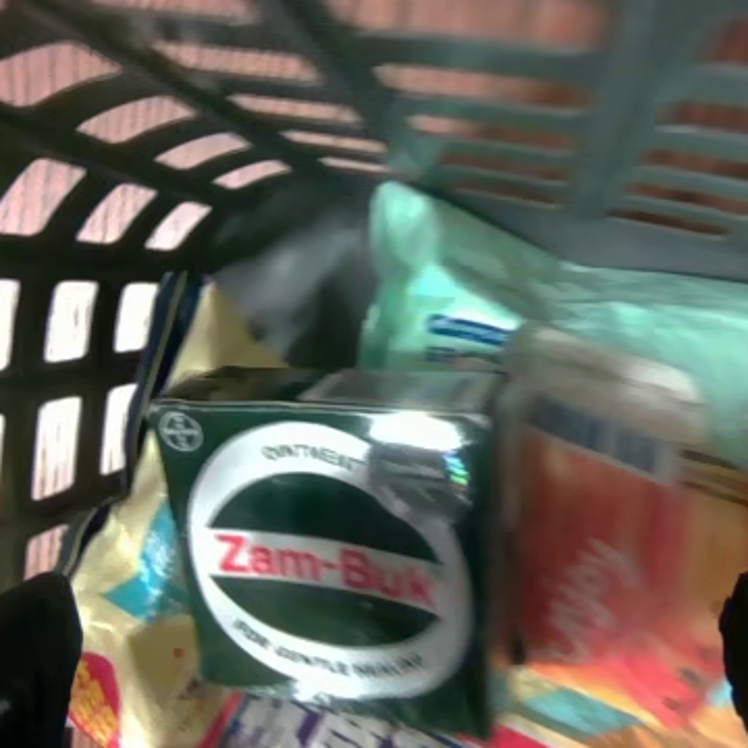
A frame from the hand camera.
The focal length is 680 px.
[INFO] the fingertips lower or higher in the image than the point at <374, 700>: Higher.
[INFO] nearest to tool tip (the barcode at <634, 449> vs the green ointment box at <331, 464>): The green ointment box.
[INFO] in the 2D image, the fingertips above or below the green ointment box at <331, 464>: Below.
